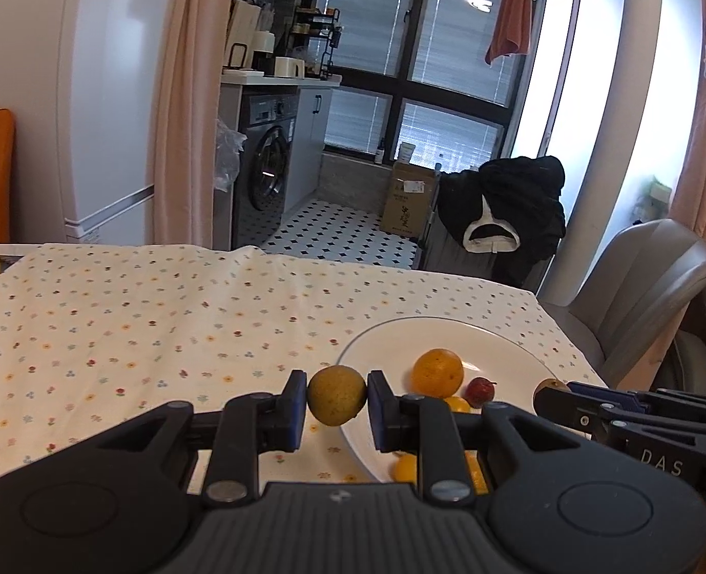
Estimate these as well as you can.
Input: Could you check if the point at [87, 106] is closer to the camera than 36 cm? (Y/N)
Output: N.
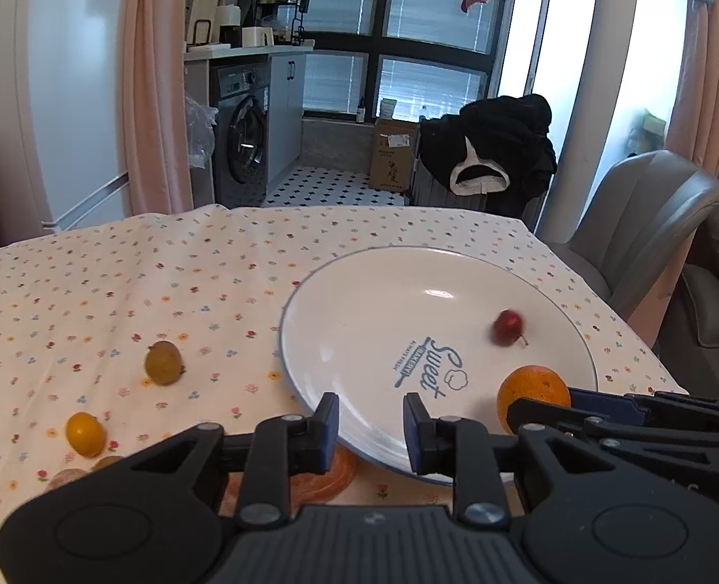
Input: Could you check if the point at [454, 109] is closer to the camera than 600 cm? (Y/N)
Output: Y.
